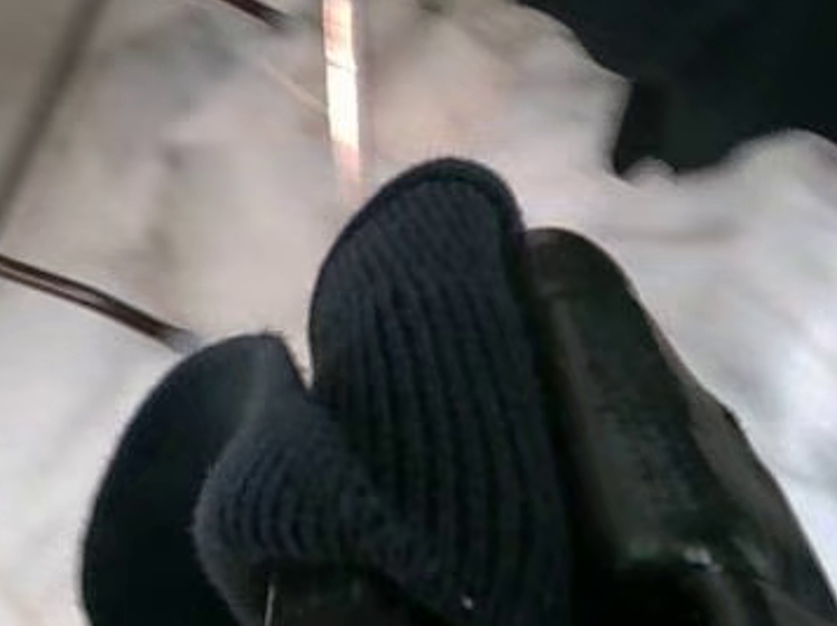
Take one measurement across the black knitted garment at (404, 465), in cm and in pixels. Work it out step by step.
Physical span ≈ 2.4 cm
Opposite edges: (203, 496), (551, 443)
Span in the image = √((551 − 203)² + (496 − 443)²) = 352 px
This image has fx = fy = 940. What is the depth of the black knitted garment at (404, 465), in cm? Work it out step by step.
Depth = focal length × physical span / span in the image = 940 × 2.4 / 352 = 6.4 cm
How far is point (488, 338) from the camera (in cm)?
6.6
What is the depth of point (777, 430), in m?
0.79
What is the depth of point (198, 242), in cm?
98.5
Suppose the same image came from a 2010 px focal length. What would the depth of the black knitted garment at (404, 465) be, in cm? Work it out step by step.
Depth = focal length × physical span / span in the image = 2010 × 2.4 / 352 = 13.7 cm
